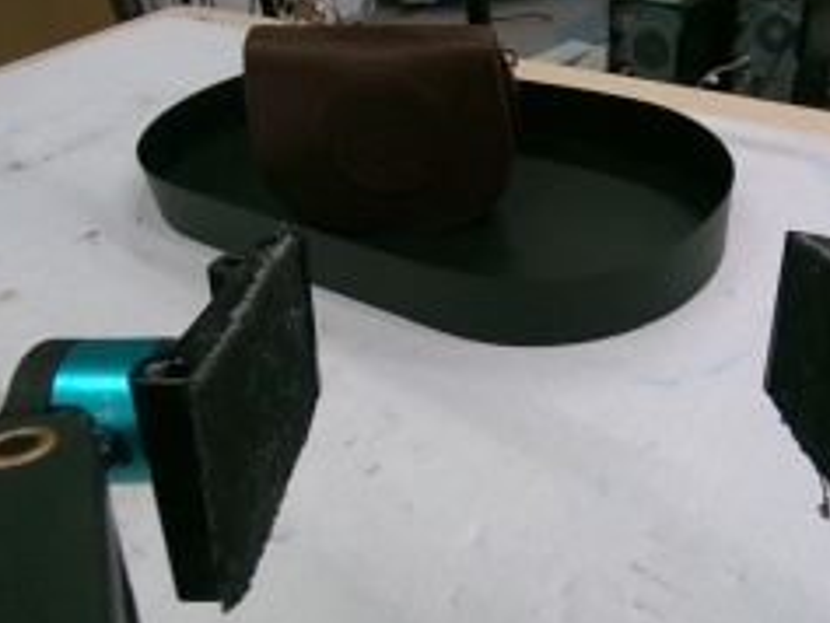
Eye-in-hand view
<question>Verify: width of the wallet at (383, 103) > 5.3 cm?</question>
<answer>yes</answer>
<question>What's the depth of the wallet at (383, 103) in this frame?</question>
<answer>29.5 cm</answer>
